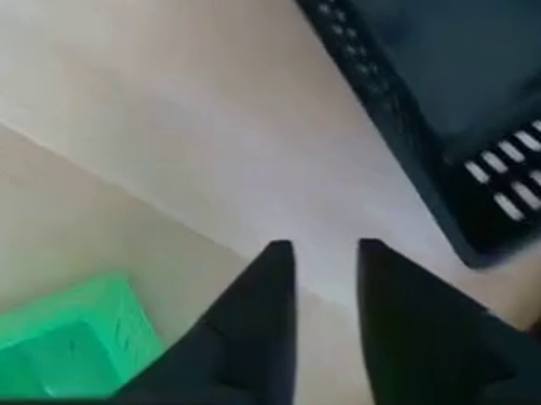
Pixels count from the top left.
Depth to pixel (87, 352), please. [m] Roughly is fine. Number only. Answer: 0.24
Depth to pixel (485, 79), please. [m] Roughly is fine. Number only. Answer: 0.20
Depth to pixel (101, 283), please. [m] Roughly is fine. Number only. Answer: 0.23
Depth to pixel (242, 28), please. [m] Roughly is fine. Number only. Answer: 0.19
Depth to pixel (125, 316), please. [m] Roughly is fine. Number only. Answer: 0.22
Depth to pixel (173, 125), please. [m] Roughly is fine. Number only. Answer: 0.21
